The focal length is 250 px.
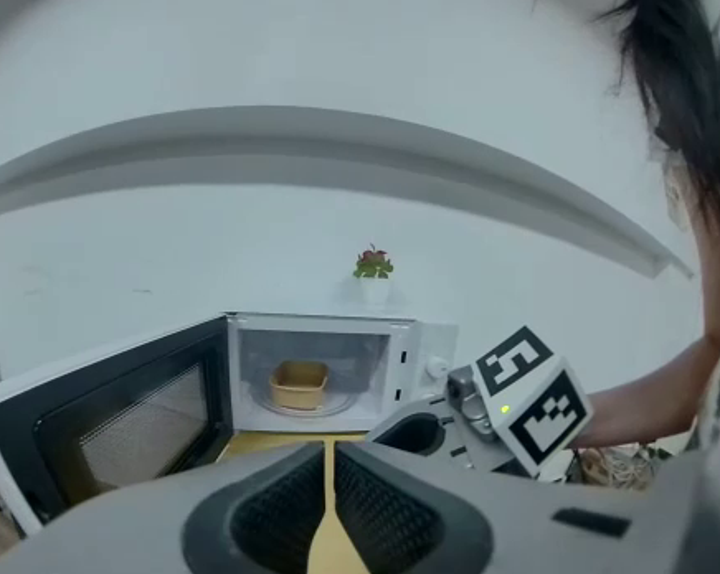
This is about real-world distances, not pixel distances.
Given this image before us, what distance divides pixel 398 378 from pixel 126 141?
1.07 m

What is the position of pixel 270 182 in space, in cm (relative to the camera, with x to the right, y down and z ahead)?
(-26.3, -32.3, 70.0)

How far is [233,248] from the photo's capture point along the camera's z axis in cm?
68.8

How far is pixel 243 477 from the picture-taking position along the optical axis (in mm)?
58

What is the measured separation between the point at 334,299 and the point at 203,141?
66.6cm

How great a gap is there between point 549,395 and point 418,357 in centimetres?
32.1

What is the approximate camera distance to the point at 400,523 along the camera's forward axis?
0.185ft

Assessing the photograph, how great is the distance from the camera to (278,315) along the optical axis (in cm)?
40.9

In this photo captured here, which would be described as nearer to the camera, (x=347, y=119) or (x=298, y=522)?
(x=298, y=522)

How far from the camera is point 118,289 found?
61.1 centimetres

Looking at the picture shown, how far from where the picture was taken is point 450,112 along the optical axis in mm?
633

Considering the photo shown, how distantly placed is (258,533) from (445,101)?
0.88 m

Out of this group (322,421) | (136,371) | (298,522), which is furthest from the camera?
(322,421)

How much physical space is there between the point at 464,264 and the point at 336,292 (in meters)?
0.44

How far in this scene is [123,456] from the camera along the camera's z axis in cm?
14.2

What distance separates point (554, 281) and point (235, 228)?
47.34 inches

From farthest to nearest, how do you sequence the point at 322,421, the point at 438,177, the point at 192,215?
the point at 438,177 → the point at 192,215 → the point at 322,421

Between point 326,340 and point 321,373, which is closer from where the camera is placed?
point 321,373

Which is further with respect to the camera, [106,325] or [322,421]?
[106,325]

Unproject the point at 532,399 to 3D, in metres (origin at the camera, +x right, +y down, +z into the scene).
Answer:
(0.107, 0.065, 0.130)

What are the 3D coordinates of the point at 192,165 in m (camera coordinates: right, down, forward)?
(-0.513, -0.401, 0.651)

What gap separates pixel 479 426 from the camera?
15.8 centimetres

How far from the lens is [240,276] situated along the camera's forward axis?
695 mm
